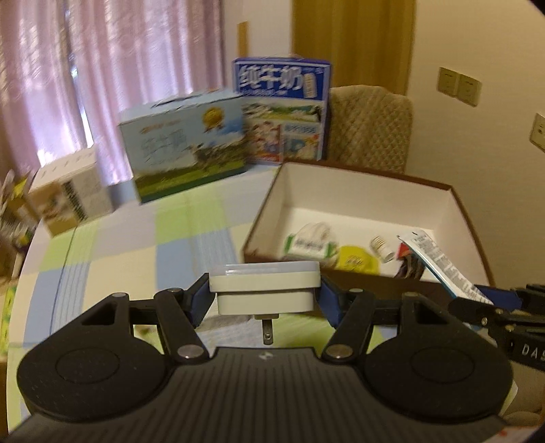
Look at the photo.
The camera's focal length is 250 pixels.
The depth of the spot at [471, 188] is 64.8 cm.
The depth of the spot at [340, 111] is 67.8 cm.
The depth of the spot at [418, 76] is 71.0 cm.
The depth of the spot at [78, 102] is 100.6 cm.
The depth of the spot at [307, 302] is 12.7 cm.
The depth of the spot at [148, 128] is 45.3 cm.
